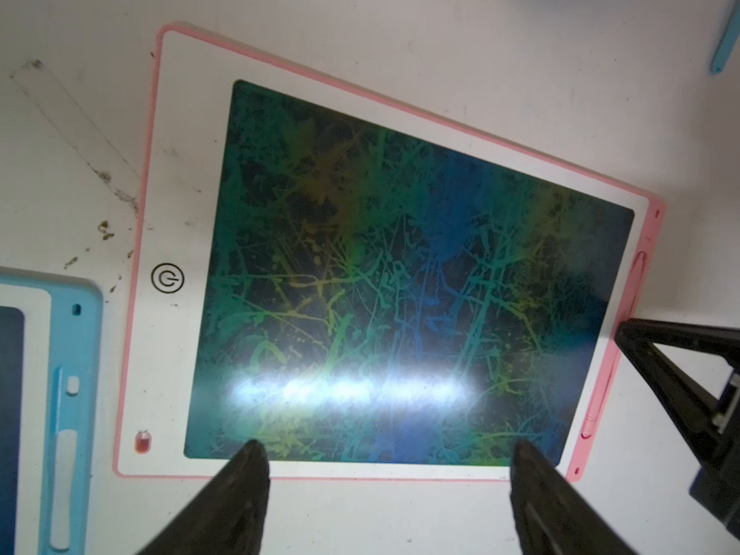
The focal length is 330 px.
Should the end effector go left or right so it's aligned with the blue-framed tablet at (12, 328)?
left

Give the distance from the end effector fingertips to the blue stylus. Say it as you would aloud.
three hundred two millimetres

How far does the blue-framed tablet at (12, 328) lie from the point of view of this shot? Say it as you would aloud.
one hundred thirty-five millimetres

